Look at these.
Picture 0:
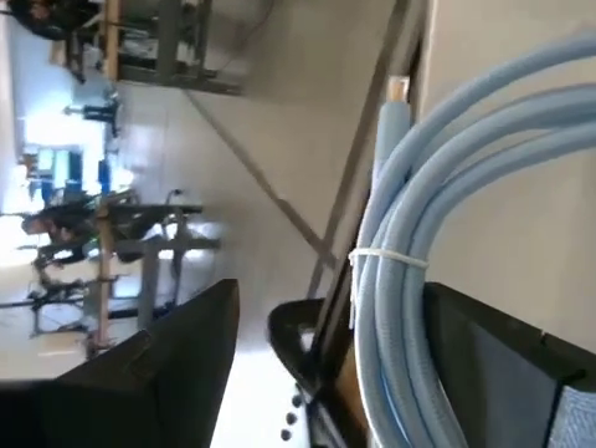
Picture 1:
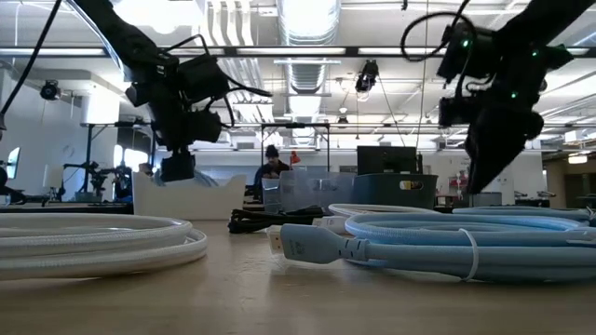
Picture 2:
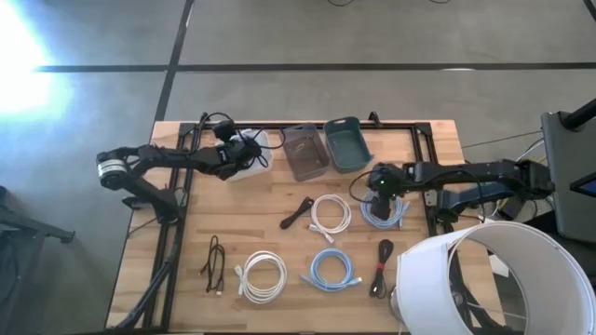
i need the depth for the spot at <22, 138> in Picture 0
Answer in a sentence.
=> The camera is 412 cm from the spot at <22, 138> in Picture 0.
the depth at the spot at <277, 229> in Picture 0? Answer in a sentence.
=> It's roughly 234 cm from the lens.
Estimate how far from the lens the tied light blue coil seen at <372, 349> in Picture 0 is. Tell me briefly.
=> Maybe 10 cm.
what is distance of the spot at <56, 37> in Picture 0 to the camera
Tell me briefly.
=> Somewhere near 277 cm.
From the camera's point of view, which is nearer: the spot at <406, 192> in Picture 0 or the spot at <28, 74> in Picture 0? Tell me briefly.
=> The spot at <406, 192> in Picture 0, I think.
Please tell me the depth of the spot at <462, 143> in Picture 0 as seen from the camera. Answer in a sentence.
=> The spot at <462, 143> in Picture 0 sits about 10 cm away.
